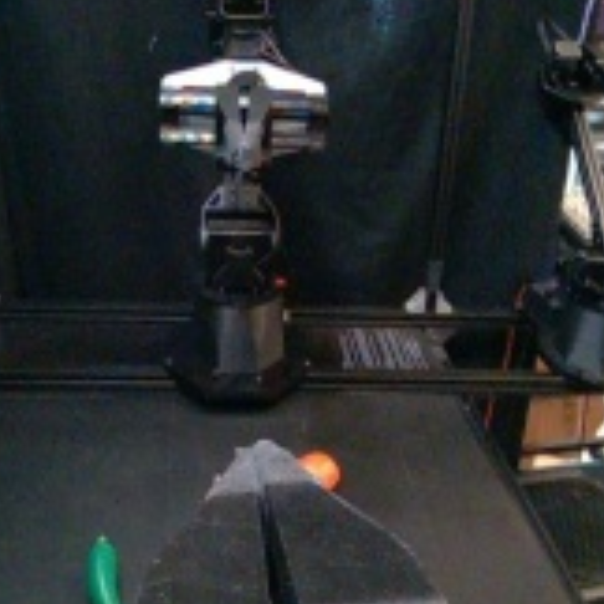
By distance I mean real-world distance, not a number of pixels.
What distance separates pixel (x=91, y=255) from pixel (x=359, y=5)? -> 53.3cm
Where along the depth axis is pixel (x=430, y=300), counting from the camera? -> 106.2cm
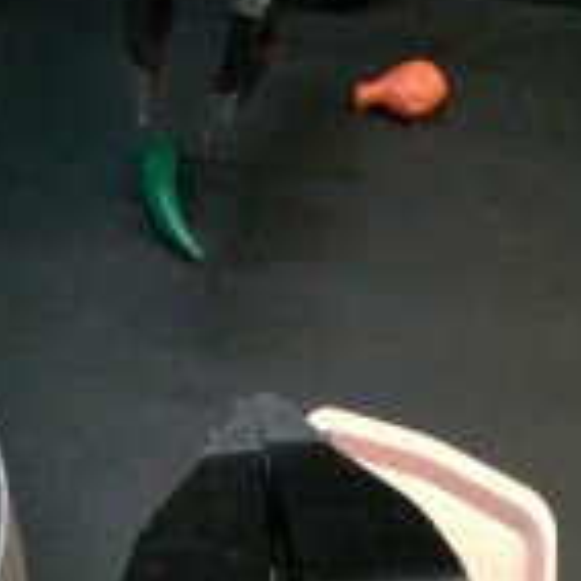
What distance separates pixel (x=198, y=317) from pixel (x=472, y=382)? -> 19.2cm
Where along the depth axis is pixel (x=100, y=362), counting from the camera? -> 42.9cm
